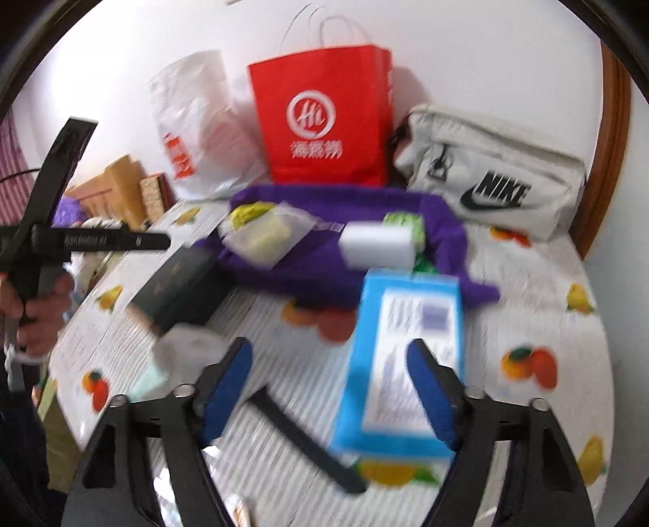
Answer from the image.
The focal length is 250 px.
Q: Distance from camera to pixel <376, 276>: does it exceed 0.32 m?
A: no
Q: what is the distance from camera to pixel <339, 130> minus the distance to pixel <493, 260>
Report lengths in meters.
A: Estimated 0.053 m.
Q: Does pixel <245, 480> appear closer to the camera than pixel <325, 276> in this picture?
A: yes
